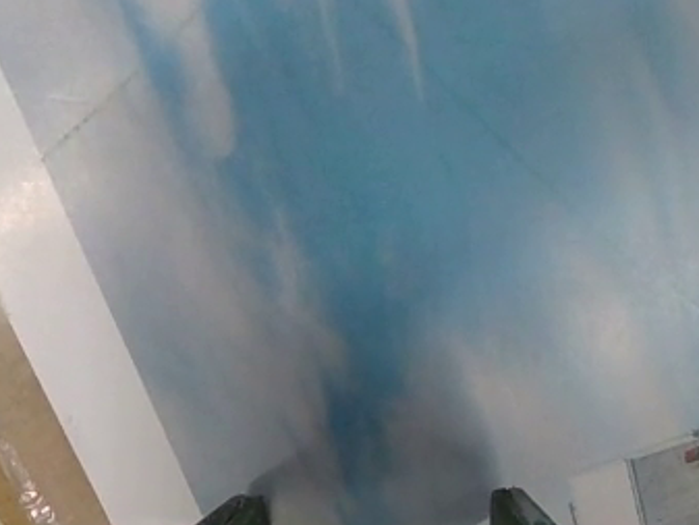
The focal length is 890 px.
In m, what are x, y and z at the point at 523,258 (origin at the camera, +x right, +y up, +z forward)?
(0.028, 0.001, 0.141)

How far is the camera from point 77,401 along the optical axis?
5.65 inches

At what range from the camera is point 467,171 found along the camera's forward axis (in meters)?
0.14

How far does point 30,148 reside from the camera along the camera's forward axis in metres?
0.13

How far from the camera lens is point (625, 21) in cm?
13.3

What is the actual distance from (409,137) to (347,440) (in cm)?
5.0

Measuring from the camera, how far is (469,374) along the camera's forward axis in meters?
0.15

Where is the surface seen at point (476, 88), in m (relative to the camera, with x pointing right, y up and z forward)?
(0.019, 0.026, 0.135)

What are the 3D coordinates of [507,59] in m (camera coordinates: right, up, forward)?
(0.024, 0.030, 0.134)

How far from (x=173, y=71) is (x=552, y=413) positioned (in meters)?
0.08

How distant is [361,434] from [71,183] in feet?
0.20

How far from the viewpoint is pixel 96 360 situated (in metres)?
0.14

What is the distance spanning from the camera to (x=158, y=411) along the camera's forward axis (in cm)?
14.5

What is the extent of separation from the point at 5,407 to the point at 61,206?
0.111 feet

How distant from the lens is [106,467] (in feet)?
0.48

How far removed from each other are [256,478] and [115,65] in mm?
68

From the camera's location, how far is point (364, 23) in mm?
132

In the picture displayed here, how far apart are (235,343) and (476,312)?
0.127 feet
